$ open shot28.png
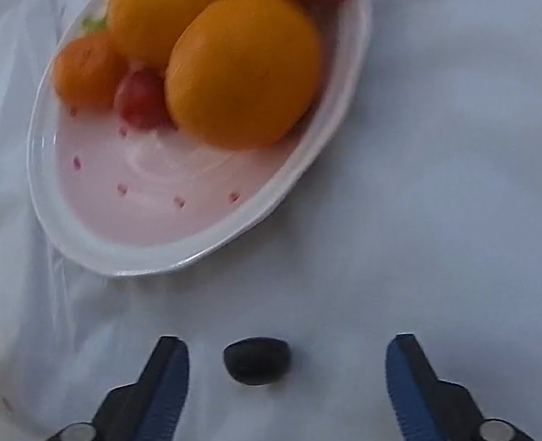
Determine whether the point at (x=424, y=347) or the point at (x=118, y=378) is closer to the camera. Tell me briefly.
The point at (x=424, y=347), by the look of it.
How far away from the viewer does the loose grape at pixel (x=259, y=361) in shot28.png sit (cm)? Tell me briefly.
About 15.4 cm.
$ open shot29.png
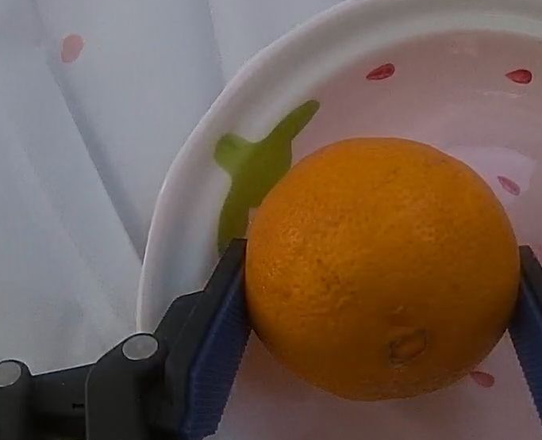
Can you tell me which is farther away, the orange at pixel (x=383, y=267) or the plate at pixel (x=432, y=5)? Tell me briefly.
Farther: the plate
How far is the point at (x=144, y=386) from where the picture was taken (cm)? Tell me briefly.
Depth: 7.6 cm.
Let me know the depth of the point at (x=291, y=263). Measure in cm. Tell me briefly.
That's 9.0 cm.
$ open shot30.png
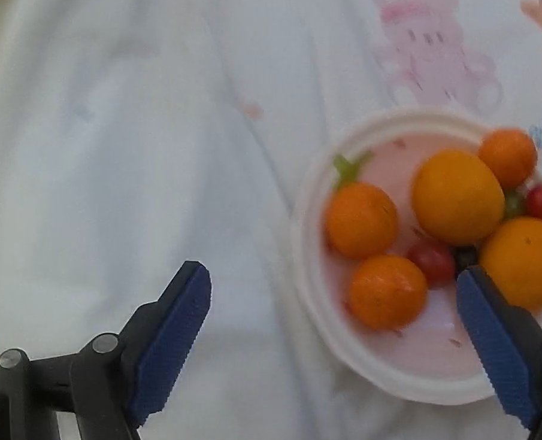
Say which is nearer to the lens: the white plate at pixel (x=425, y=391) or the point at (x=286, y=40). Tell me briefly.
That would be the white plate at pixel (x=425, y=391).
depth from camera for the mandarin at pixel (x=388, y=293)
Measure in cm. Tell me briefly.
18.6 cm or so.
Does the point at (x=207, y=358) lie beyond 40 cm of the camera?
No.
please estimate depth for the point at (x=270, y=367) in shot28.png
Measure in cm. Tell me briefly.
Estimated at 15.3 cm.
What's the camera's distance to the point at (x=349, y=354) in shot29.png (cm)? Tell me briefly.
About 8.9 cm from the camera.
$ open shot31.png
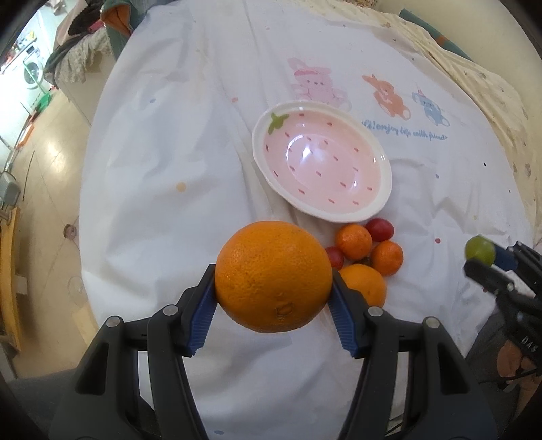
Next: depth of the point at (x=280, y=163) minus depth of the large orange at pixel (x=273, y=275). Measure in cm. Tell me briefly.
Around 17.4 cm deeper.
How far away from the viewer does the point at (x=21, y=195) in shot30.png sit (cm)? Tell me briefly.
Roughly 22.8 cm from the viewpoint.
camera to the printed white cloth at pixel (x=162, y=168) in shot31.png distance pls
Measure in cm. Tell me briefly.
Approximately 20.7 cm.
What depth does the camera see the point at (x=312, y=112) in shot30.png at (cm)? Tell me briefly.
It's roughly 25.1 cm from the lens.
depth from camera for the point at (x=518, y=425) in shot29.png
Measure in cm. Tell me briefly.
It's about 13.1 cm away.
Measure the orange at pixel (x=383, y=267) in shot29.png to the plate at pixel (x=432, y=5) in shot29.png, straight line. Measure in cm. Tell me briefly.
~9.0 cm
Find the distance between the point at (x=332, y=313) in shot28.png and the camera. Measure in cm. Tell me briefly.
Looks like 15.5 cm.
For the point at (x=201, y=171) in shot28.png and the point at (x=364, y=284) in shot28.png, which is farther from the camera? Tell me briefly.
I think the point at (x=201, y=171) in shot28.png.
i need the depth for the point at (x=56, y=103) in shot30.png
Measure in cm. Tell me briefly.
Close to 24.6 cm.
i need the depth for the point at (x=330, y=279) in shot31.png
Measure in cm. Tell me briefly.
Somewhere near 9.7 cm.
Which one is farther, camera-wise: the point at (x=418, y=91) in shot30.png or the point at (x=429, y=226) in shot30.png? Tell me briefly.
Farther: the point at (x=418, y=91) in shot30.png
